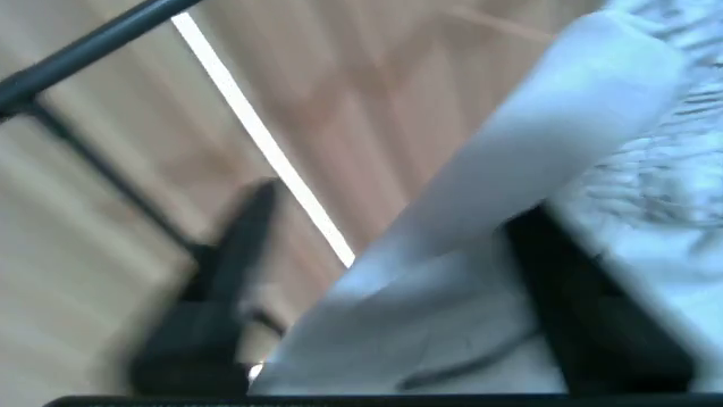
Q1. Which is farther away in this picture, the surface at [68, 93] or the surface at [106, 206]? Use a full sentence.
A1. Comparing how far the surface at [68, 93] and the surface at [106, 206] are from the camera, the farther is the surface at [106, 206].

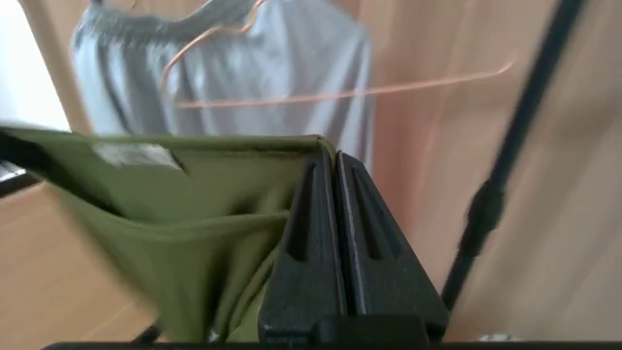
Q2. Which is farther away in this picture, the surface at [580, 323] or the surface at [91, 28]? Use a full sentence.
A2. Comparing how far the surface at [580, 323] and the surface at [91, 28] are from the camera, the farther is the surface at [580, 323].

